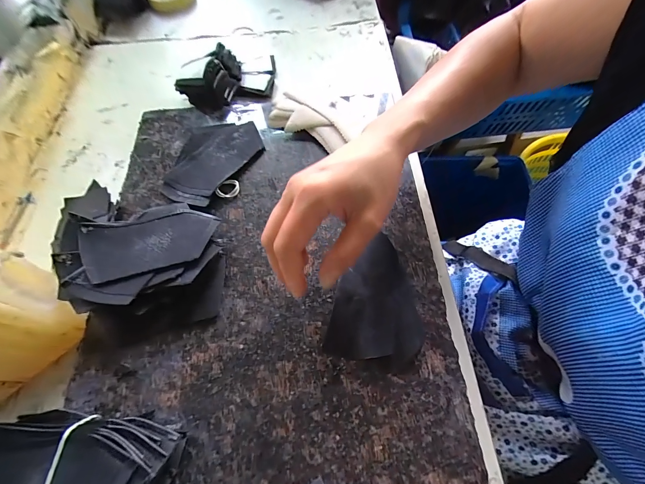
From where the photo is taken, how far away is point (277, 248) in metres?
0.206

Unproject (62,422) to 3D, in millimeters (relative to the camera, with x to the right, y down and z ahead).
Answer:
(-207, 144, 227)

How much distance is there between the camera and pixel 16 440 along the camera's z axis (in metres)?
0.206

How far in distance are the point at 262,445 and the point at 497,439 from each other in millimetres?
270

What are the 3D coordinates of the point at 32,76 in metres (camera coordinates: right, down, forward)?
(-0.418, -0.239, 0.411)

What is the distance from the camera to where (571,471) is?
292mm

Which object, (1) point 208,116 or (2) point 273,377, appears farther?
(1) point 208,116

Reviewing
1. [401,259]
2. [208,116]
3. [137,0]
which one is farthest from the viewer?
[137,0]

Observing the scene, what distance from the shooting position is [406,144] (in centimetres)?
22.5

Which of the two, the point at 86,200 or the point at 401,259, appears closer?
the point at 401,259

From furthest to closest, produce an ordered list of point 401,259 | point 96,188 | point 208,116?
point 208,116
point 96,188
point 401,259

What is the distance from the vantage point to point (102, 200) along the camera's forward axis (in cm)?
34.4

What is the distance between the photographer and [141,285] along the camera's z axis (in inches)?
10.48

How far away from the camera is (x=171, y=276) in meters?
0.271

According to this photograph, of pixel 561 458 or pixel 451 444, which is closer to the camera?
pixel 451 444

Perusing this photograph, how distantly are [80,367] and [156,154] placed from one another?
25.7 centimetres

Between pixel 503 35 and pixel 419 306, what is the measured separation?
267 millimetres

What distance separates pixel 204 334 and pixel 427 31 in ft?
2.581

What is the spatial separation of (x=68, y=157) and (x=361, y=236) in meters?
0.459

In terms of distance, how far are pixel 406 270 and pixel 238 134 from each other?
276 mm

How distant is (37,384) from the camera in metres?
0.287

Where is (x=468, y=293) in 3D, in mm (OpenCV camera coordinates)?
(190, 67, 369)

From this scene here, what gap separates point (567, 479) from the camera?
29.5cm
